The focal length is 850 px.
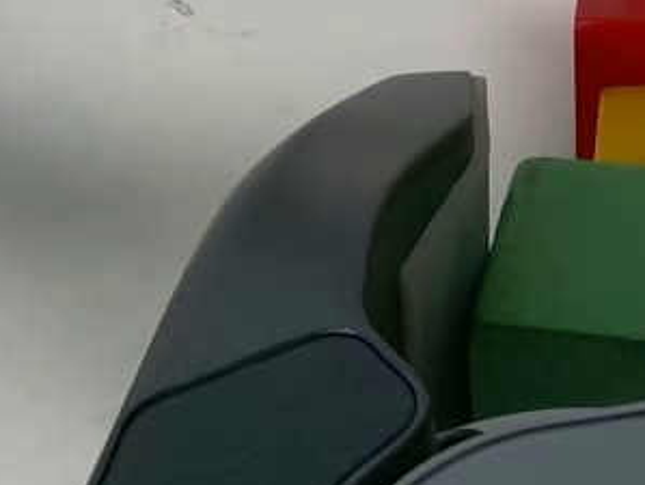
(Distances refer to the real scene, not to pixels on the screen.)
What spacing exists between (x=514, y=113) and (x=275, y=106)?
0.07m

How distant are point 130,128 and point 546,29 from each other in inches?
5.06

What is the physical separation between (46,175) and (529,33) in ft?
0.53

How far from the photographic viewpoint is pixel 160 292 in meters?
0.31

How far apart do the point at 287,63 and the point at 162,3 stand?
0.04m

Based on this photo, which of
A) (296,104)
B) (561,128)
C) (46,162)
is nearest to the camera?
(561,128)

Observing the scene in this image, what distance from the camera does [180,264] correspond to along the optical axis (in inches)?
11.60

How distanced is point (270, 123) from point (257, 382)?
0.18m

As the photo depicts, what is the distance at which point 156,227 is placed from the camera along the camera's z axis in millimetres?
286

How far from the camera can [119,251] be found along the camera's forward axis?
0.976 ft

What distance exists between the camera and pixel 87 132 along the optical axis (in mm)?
269

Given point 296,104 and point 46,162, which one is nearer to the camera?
point 296,104

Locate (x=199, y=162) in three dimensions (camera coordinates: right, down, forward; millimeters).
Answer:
(-36, -25, 264)

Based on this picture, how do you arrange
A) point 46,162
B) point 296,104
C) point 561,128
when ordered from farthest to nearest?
point 46,162, point 296,104, point 561,128

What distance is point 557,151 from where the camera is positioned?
0.741ft

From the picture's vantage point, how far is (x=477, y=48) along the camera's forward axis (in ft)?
0.70

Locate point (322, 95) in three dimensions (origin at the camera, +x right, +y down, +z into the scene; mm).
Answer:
(0, -41, 236)

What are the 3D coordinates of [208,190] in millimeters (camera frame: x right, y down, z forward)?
(-35, -16, 270)

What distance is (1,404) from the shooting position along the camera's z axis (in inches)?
14.69

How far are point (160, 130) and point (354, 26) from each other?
0.07m

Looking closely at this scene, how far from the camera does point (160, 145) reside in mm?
264

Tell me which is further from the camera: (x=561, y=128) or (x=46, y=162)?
(x=46, y=162)

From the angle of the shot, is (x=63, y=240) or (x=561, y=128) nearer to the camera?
(x=561, y=128)
